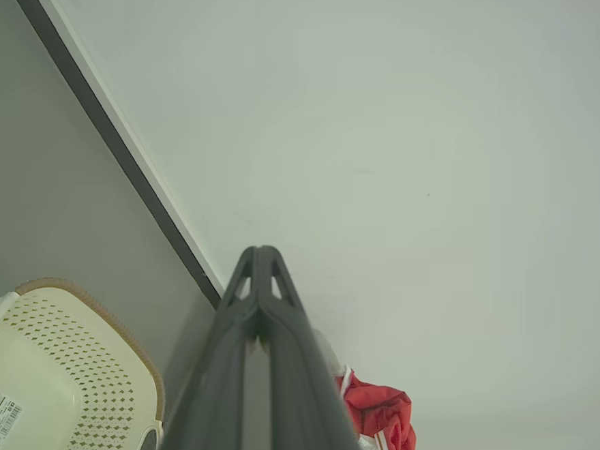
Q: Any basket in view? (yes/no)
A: yes
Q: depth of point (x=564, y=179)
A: 656 millimeters
